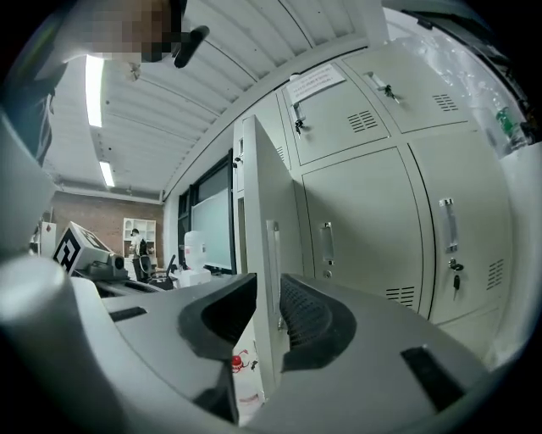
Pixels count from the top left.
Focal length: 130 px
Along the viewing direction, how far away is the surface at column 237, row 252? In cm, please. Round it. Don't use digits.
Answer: fifty centimetres
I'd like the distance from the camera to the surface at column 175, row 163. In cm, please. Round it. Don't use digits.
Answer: two hundred thirty-nine centimetres
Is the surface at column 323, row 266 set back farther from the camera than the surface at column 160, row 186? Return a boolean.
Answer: false
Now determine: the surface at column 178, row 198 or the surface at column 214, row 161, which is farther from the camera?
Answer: the surface at column 178, row 198
